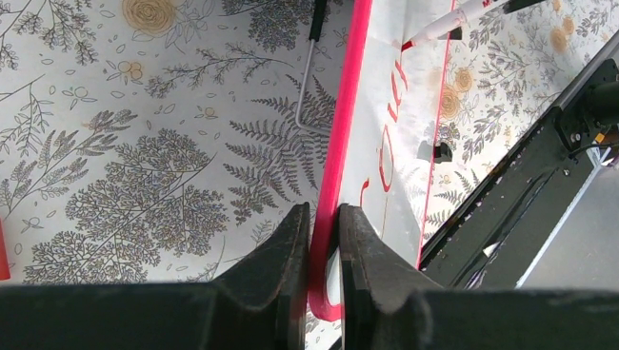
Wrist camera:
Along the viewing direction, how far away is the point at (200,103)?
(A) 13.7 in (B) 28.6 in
A
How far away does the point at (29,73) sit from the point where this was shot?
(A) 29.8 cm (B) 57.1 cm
A
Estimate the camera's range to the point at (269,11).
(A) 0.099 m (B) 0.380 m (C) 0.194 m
B
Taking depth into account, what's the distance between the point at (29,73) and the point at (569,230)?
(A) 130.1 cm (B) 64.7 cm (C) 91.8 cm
B
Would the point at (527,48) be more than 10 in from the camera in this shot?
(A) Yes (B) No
A
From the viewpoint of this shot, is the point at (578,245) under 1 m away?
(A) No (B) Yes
B
